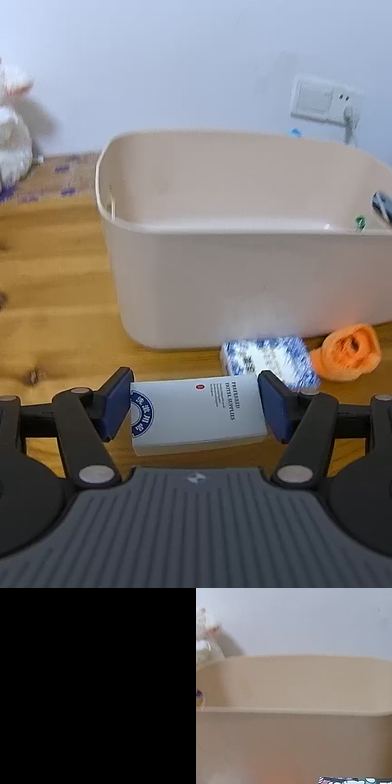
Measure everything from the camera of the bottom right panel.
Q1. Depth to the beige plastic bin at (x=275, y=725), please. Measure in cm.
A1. 20.7 cm

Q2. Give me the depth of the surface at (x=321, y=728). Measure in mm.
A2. 198 mm

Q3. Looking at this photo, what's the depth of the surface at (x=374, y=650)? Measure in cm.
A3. 65.4 cm

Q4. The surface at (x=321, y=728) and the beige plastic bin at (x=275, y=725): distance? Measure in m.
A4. 0.036 m

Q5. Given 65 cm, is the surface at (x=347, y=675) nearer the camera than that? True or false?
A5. true

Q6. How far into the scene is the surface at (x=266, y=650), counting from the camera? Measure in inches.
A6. 29.2 in

